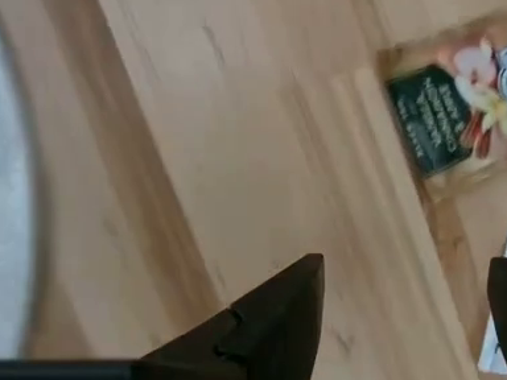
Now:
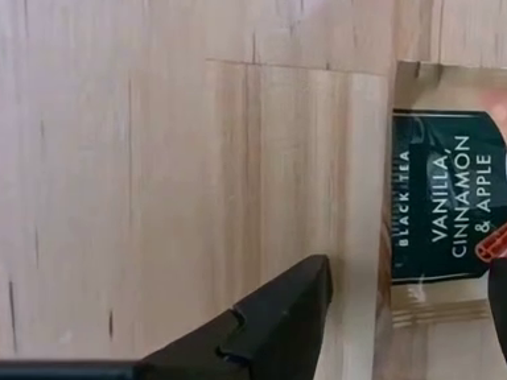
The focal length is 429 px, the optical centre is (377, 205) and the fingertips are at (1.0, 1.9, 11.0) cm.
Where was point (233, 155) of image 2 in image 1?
[307, 141]
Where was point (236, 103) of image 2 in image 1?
[297, 111]
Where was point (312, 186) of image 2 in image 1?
[356, 145]
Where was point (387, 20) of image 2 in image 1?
[359, 34]
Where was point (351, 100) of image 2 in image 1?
[358, 87]
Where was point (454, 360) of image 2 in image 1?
[476, 215]
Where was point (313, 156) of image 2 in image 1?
[350, 130]
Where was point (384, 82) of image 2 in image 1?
[372, 68]
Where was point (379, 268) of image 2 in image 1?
[413, 175]
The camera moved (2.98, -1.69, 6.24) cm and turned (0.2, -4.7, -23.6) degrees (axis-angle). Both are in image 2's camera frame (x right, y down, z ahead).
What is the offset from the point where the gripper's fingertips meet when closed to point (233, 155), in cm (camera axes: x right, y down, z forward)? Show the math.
Match in image 1: (307, 141)
Lens distortion: small
Corrected for the turn = (307, 141) rotated by (-0.2, 4.7, 23.6) degrees = (373, 128)
Shift in x = 373 - 233 = 140 px
Pixels from centre = 373 - 377 = -4 px
Depth = (focal length × move right - pixels from centre × move ahead) / shift = (429 × 2.98 - (-4) × 6.24) / 140 = (1278.42 - (-24.96)) / 140 = 1303.38 / 140 = 9.3 cm
Right of the camera = (x - centre x) × depth / focal length = (233 - 377) × 9.3 / 429 = -3.1 cm
Down from the camera = (y - centre y) × depth / focal length = (155 - 205) × 9.3 / 429 = -1.1 cm
Offset = (right, down, depth) - fingertips = (-3.1, -1.1, 9.3) - (1.0, 1.9, 11.0) = (-4.1, -3.0, -1.7) cm
Between the fingers? no
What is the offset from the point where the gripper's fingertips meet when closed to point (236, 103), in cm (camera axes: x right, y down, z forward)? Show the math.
Match in image 1: (297, 111)
Lens distortion: small
Corrected for the turn = (297, 111) rotated by (-0.2, 4.7, 23.6) degrees = (375, 96)
Shift in x = 375 - 236 = 139 px
Pixels from centre = 375 - 377 = -2 px
Depth = (focal length × move right - pixels from centre × move ahead) / shift = (429 × 2.98 - (-2) × 6.24) / 139 = (1278.42 - (-12.48)) / 139 = 1290.9 / 139 = 9.3 cm
Right of the camera = (x - centre x) × depth / focal length = (236 - 377) × 9.3 / 429 = -3.1 cm
Down from the camera = (y - centre y) × depth / focal length = (103 - 205) × 9.3 / 429 = -2.2 cm
Offset = (right, down, depth) - fingertips = (-3.1, -2.2, 9.3) - (1.0, 1.9, 11.0) = (-4.1, -4.1, -1.7) cm
Between the fingers? no
